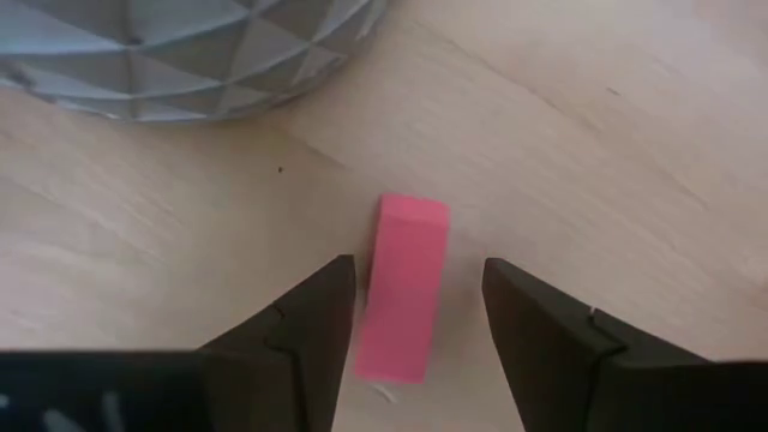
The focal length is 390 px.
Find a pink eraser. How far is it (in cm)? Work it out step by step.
Position in the image: (414, 220)
Endpoints: (389, 381), (417, 199)
Span in pixels = √((417 - 389)² + (381 - 199)²) = 184 px
Real span ≈ 5.0 cm
Distance = focal length · real span / span in pixels = 390 · 5.0 / 184 = 10.6 cm
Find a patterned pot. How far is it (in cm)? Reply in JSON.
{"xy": [225, 77], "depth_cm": 7.3}
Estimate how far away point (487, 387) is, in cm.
10.8
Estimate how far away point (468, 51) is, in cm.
11.0
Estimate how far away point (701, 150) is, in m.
0.12
